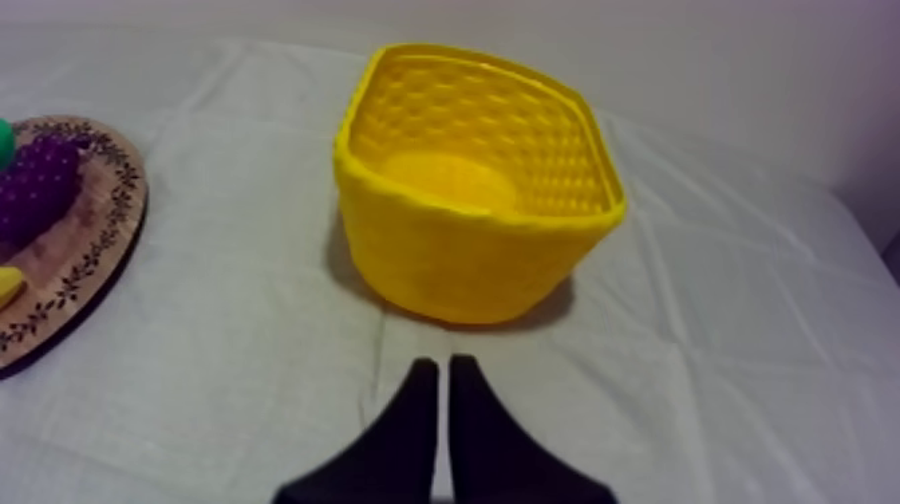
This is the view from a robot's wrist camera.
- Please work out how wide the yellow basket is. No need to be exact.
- 16 cm
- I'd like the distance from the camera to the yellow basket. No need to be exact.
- 29 cm
